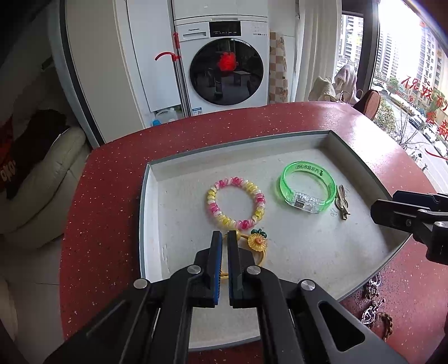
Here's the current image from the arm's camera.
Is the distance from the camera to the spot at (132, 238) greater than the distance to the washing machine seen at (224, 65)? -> No.
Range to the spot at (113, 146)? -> ~12.8 inches.
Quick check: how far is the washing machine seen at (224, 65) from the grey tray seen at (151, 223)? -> ~42.8 inches.
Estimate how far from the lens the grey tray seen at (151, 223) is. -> ~6.8 inches.
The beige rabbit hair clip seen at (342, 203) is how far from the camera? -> ~7.5 inches.
